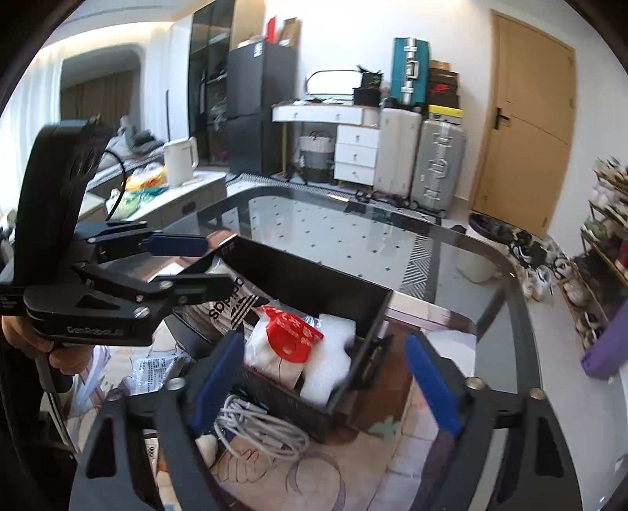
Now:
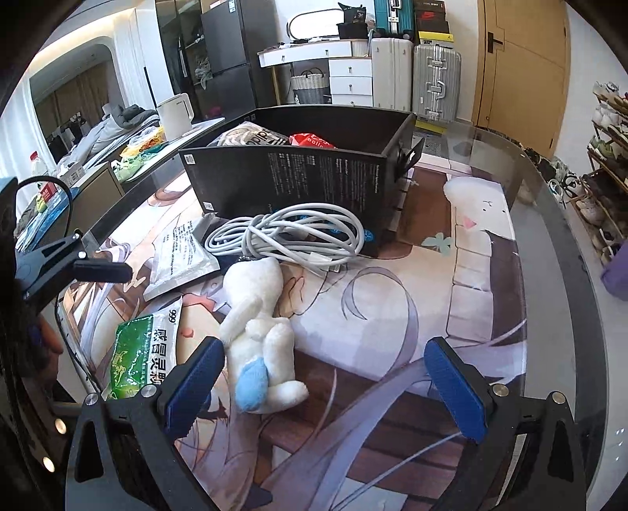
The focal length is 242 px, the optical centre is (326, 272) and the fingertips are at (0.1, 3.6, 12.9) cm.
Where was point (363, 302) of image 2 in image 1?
[303, 481]
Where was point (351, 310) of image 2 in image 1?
[292, 486]
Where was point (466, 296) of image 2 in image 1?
[394, 483]
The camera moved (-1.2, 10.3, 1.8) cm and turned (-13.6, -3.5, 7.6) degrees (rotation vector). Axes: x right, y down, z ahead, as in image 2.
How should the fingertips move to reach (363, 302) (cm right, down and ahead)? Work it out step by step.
Match in image 1: (303, 481)
Lens distortion: too large to triangulate
Estimated depth ≈ 14.3 cm
Right of the camera = (x − centre x) × depth / focal length = (363 − 326) × 14.3 / 242 = 2.2 cm
Down from the camera = (y − centre y) × depth / focal length = (302 − 272) × 14.3 / 242 = 1.8 cm
From the fingertips = (right, down, depth) − fingertips = (2.2, 1.8, 14.3) − (0.1, 3.6, 12.9) = (2.1, -1.8, 1.4) cm
Between the fingers? no
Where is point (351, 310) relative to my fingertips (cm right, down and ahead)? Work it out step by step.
Match in image 1: (292, 486)
Lens distortion: too large to triangulate
Estimated depth ≈ 14.0 cm
Right of the camera = (x − centre x) × depth / focal length = (351 − 326) × 14.0 / 242 = 1.4 cm
Down from the camera = (y − centre y) × depth / focal length = (310 − 272) × 14.0 / 242 = 2.2 cm
From the fingertips = (right, down, depth) − fingertips = (1.4, 2.2, 14.0) − (0.1, 3.6, 12.9) = (1.3, -1.4, 1.1) cm
Between the fingers? maybe
